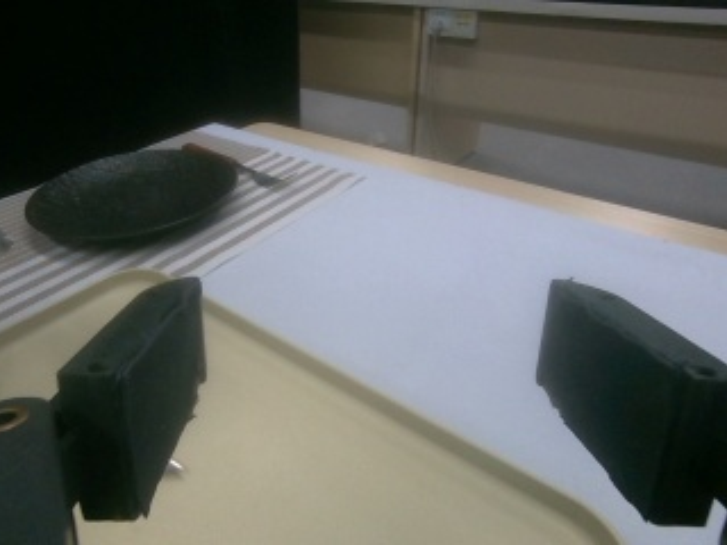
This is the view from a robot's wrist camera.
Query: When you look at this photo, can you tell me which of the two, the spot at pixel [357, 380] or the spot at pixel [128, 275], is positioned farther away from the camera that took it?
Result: The spot at pixel [128, 275]
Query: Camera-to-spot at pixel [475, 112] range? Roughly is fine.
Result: 155 cm
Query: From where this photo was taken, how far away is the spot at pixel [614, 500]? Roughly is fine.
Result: 25 cm
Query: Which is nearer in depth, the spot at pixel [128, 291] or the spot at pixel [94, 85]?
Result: The spot at pixel [128, 291]
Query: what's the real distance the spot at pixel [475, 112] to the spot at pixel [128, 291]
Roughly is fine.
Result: 139 cm
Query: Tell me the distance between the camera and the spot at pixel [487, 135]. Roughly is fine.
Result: 157 cm
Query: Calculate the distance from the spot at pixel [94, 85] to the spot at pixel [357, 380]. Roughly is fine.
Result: 78 cm
